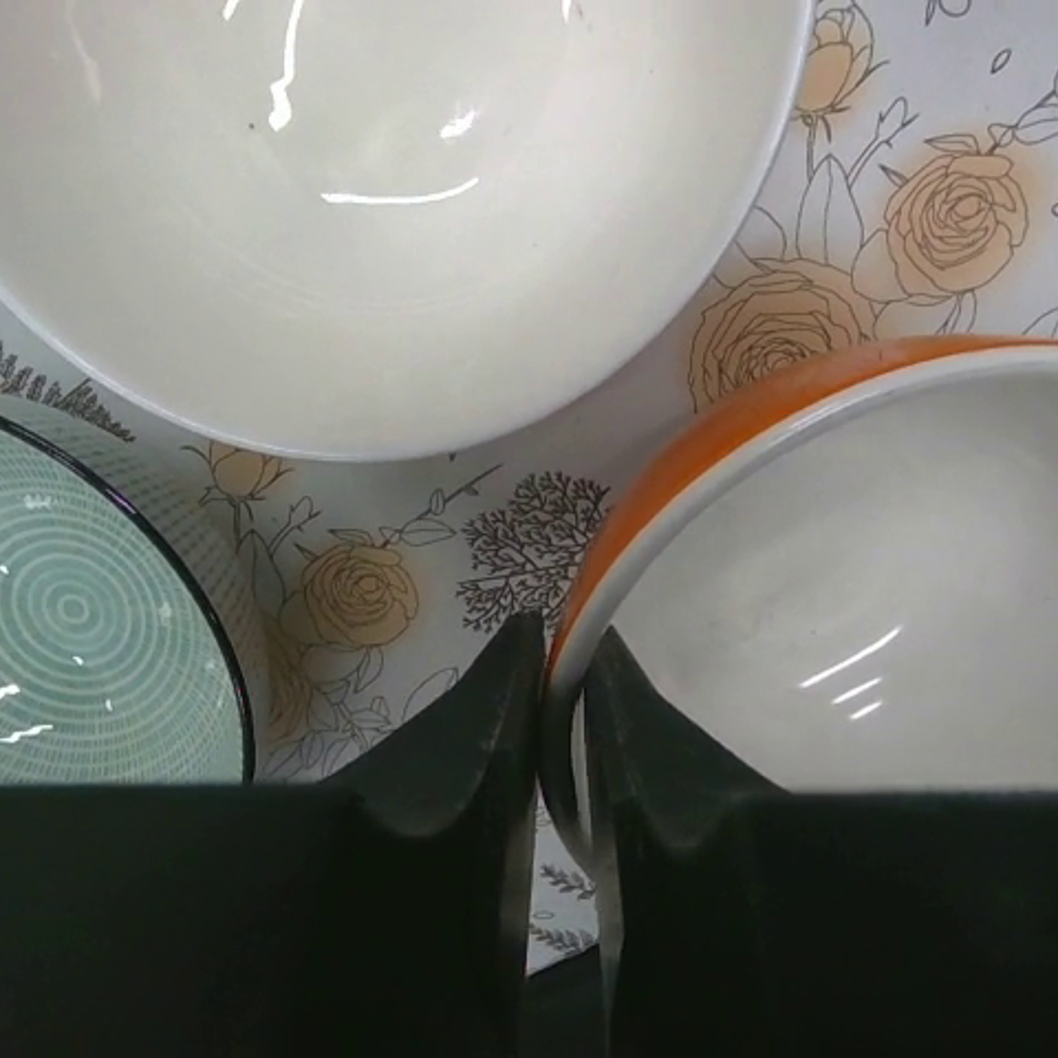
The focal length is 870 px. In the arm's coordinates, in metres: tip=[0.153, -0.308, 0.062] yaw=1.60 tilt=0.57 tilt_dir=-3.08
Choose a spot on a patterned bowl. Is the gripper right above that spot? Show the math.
Patterned bowl: at (69, 627)
Where the gripper would land: (561, 641)
Gap right in the image ≈ -0.120 m
Gap up in the image ≈ -0.022 m
Image right, in the arm's axes = (cos(yaw), sin(yaw)) = (cos(1.60), sin(1.60)) = (-0.029, 1.000)
Image up, in the arm's axes = (-sin(yaw), cos(yaw)) = (-1.000, -0.029)
Move = gap right × image right + gap up × image up = -0.120 × (-0.029, 1.000) + (-0.022) × (-1.000, -0.029) = (0.025, -0.119) m
Target = tip + move = (0.153, -0.308) + (0.025, -0.119) = (0.178, -0.427) m
Distance to move = √(0.025² + (-0.119)²) = 0.122 m
Lined up (within 0.02 m)? 0.122 ≥ 0.02, so no
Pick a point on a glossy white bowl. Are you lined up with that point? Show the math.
Glossy white bowl: at (344, 230)
Where the gripper would land: (561, 641)
Gap right in the image ≈ -0.039 m
Gap up in the image ≈ 0.067 m
Image right, in the arm's axes = (cos(yaw), sin(yaw)) = (cos(1.60), sin(1.60)) = (-0.029, 1.000)
Image up, in the arm's axes = (-sin(yaw), cos(yaw)) = (-1.000, -0.029)
Move = gap right × image right + gap up × image up = -0.039 × (-0.029, 1.000) + 0.067 × (-1.000, -0.029) = (-0.066, -0.041) m
Target = tip + move = (0.153, -0.308) + (-0.066, -0.041) = (0.087, -0.349) m
Distance to move = √((-0.066)² + (-0.041)²) = 0.078 m
Lined up (within 0.02 m)? 0.078 ≥ 0.02, so no
